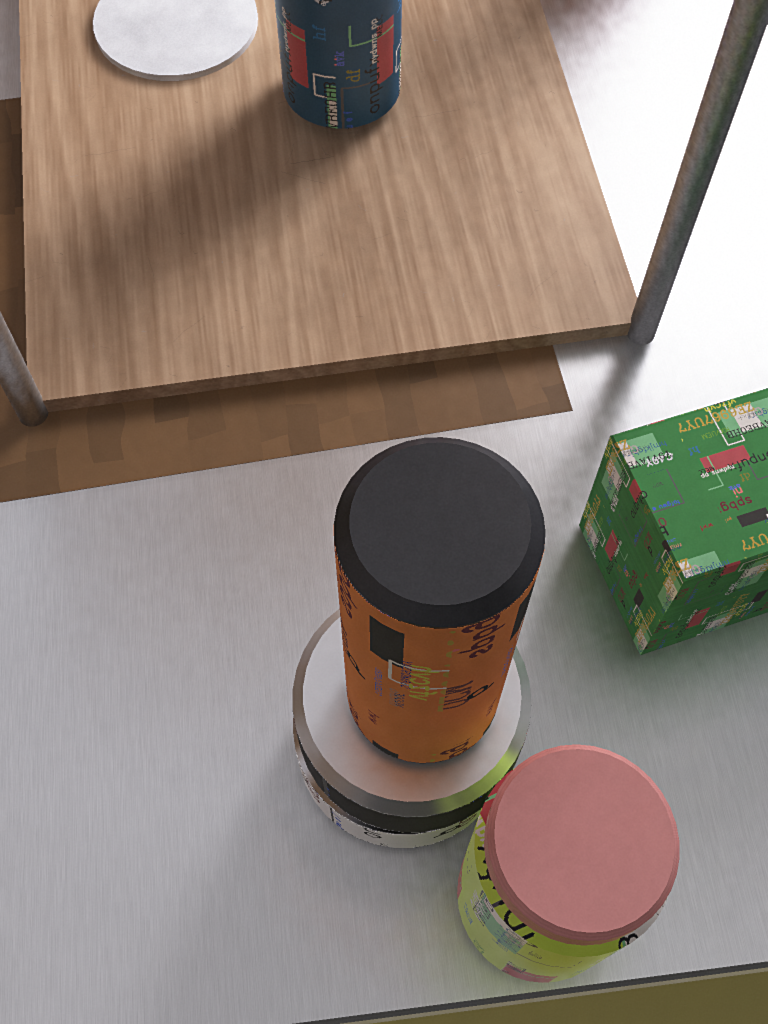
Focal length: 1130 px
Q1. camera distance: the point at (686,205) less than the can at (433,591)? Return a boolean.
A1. false

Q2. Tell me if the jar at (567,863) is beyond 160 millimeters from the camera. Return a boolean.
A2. true

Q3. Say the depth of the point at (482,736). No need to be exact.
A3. approx. 392 millimeters

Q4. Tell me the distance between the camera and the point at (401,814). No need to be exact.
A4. approx. 383 millimeters

